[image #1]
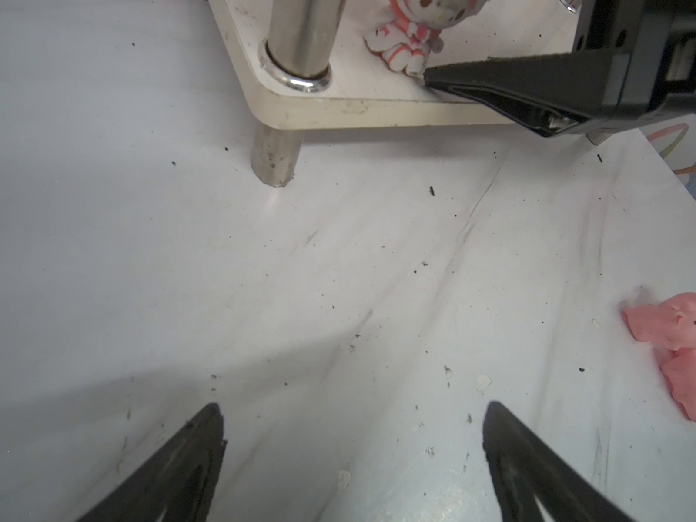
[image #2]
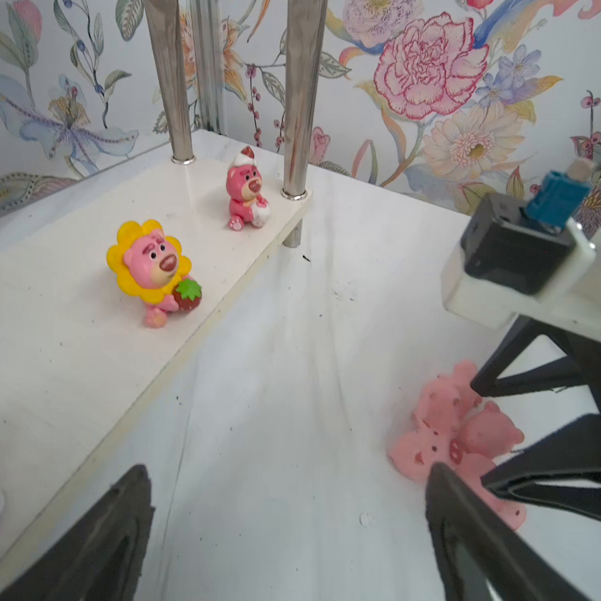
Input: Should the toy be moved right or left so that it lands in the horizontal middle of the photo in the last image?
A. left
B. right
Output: B. right
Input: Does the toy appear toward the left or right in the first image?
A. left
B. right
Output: B. right
